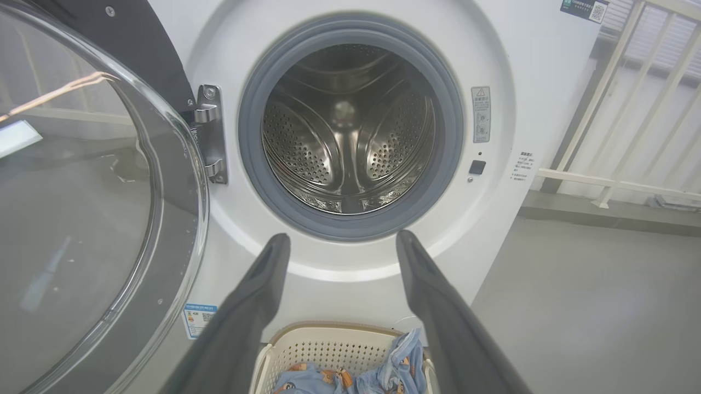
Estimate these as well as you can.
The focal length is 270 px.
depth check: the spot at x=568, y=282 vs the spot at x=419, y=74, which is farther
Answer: spot at x=568, y=282
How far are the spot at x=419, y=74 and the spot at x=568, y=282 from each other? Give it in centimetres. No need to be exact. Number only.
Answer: 97
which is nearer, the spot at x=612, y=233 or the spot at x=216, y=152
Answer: spot at x=216, y=152
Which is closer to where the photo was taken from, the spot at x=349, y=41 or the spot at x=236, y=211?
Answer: spot at x=349, y=41
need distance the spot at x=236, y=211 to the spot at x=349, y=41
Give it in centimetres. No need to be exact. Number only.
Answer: 29
